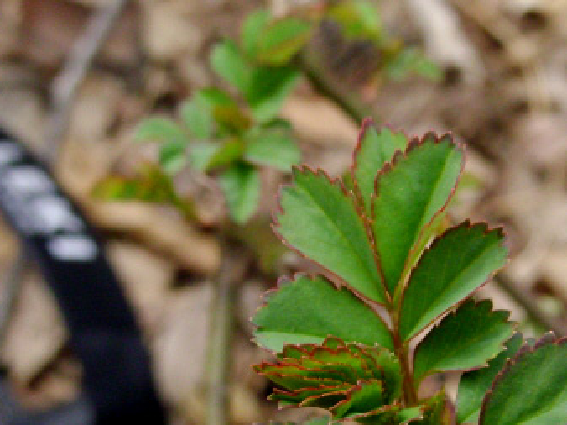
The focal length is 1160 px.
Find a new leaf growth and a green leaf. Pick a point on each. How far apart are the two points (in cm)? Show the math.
New leaf growth: at (393, 390), depth ~ 14.5 cm
Green leaf: at (413, 202), depth ~ 14.7 cm
Offset across the image ~ 2.4 cm
Depth offset = 14.7 - 14.5 = 0.2 cm
Distance = sqrt(offset across the image**2 + depth offset**2) = sqrt(2.4**2 + 0.2**2) = 2.4 cm
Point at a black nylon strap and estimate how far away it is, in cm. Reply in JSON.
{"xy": [57, 267], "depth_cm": 28.0}
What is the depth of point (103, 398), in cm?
28.4
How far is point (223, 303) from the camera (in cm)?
27.6
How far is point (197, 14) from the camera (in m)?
0.39
